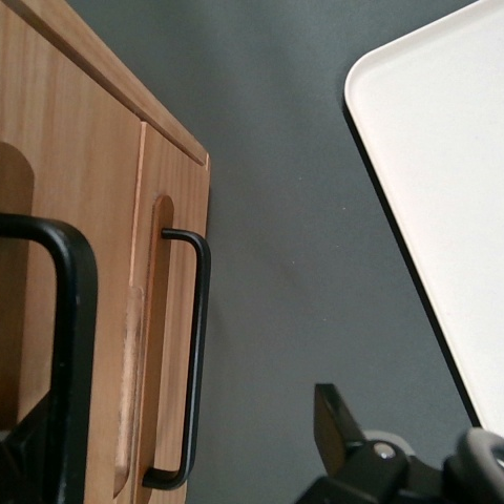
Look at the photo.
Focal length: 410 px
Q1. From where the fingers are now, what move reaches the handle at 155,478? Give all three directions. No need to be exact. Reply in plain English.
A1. Looks like 3 cm to the left, 11 cm down and 9 cm forward.

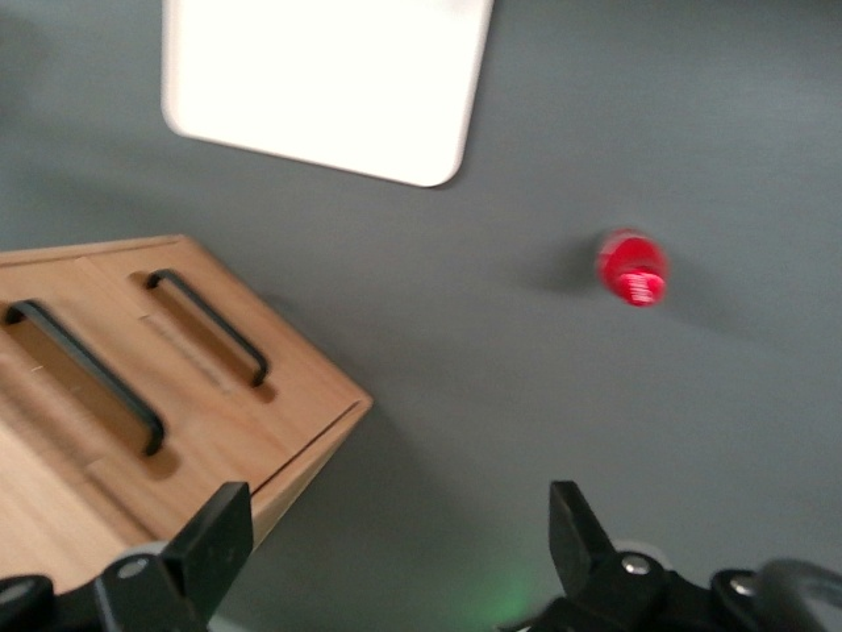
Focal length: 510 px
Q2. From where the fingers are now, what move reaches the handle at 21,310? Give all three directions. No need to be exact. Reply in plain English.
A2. Looks like 31 cm to the left, 3 cm up and 25 cm forward.

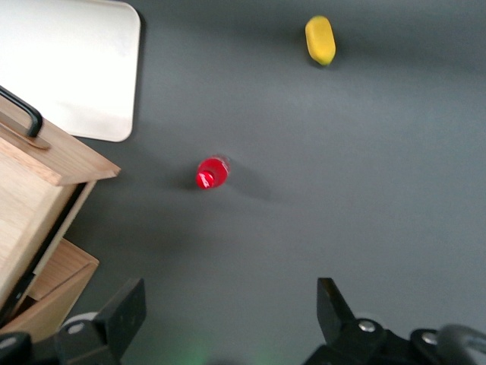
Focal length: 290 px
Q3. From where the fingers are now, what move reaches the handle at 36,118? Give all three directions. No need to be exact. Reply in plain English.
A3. Looks like 25 cm to the left, 11 cm up and 21 cm forward.

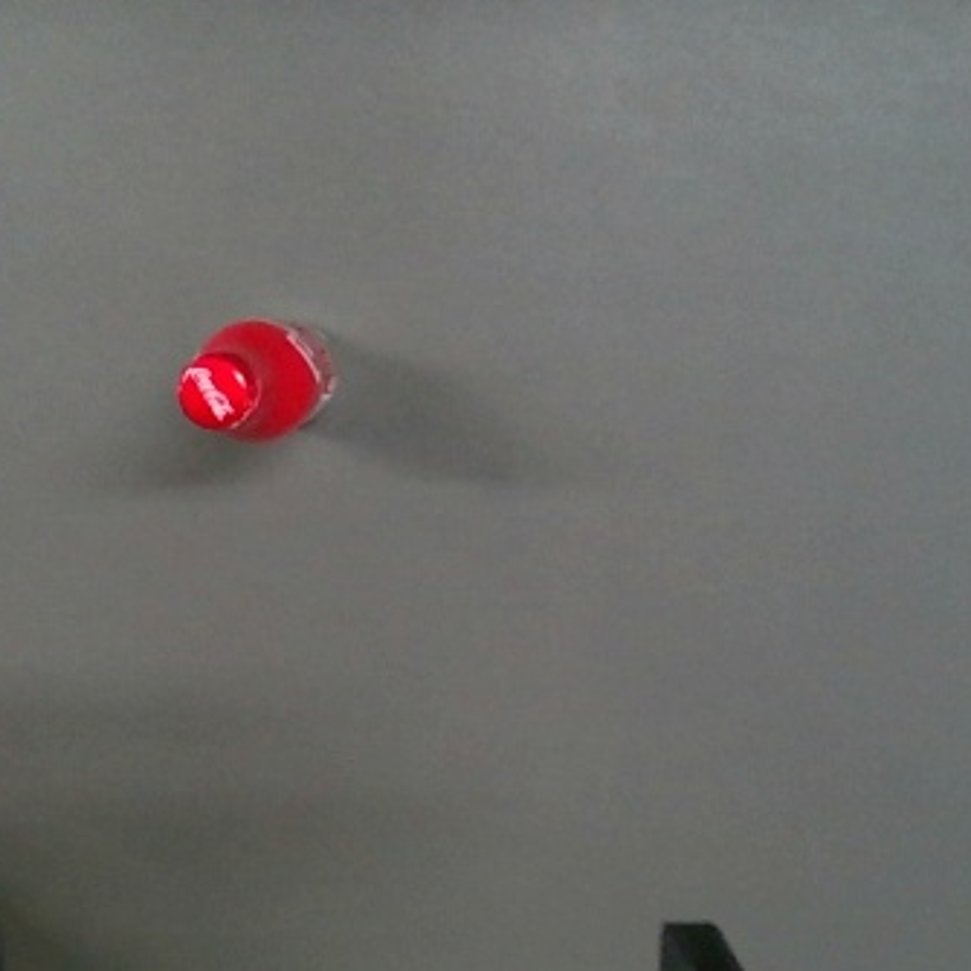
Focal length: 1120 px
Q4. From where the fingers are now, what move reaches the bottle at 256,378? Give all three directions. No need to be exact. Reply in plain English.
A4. Looks like 4 cm to the left, 9 cm up and 28 cm forward.

